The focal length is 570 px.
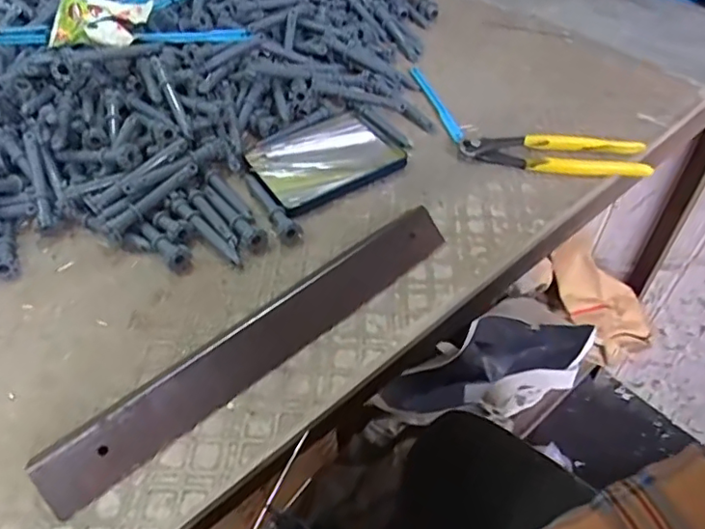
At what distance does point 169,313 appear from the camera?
423 mm

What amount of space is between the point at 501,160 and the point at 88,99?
15.63 inches

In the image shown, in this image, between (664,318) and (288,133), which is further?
(664,318)

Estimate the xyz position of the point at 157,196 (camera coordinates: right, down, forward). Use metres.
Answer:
(-0.163, -0.057, 0.477)

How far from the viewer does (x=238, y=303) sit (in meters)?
0.426

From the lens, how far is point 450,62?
2.055 ft

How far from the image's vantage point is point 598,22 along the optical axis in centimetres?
66.1

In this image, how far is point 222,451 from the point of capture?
0.352 m

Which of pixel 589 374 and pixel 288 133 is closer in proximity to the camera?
pixel 288 133

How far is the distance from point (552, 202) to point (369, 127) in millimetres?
188

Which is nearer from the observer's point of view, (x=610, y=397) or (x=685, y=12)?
(x=685, y=12)

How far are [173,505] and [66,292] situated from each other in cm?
19.6

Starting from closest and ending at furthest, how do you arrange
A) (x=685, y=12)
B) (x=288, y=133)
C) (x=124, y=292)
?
(x=124, y=292)
(x=288, y=133)
(x=685, y=12)

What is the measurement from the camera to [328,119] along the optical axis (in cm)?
56.3

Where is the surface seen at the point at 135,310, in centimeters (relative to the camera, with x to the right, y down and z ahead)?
(-16.2, 3.4, 42.7)

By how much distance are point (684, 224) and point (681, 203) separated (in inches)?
1.92

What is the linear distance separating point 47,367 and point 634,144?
509 mm

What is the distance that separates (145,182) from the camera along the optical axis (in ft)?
1.555

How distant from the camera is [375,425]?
3.404ft

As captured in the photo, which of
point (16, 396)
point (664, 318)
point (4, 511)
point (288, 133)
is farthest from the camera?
point (664, 318)

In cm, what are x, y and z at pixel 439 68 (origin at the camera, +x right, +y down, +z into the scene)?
(9.8, -22.1, 63.4)

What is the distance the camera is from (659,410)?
1.132 m

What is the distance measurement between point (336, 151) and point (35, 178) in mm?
264
